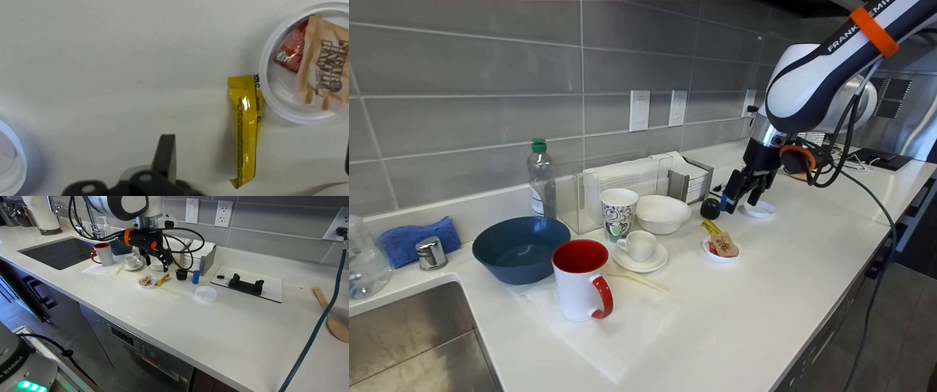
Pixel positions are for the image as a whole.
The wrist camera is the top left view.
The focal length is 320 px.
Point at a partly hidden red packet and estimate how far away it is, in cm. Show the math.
Position in the image: (292, 47)
Edges: (284, 67), (308, 19)
Size in pixels = √((308 - 284)² + (67 - 19)²) = 54 px
Physical size ≈ 3.6 cm
Distance = focal length × physical size / size in pixels = 320 × 3.6 / 54 = 21.3 cm
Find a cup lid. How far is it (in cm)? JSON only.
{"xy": [281, 86], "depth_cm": 25.0}
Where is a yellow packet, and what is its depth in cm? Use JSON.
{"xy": [244, 132], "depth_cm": 25.6}
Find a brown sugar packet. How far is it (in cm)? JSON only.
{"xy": [334, 62], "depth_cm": 21.4}
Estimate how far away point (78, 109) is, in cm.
25.4
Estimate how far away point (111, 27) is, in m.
0.225
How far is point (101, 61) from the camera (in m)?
0.236
